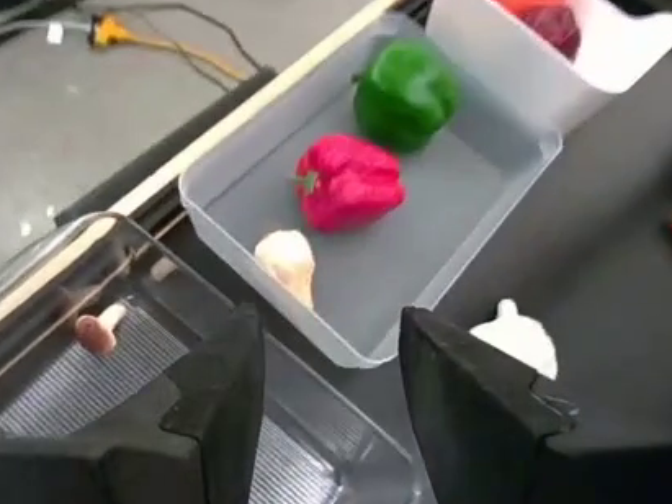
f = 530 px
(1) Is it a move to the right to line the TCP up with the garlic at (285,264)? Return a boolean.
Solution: false
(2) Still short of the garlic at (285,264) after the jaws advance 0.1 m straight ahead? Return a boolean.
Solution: true
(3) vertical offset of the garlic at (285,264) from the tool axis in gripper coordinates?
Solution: 0.091 m down
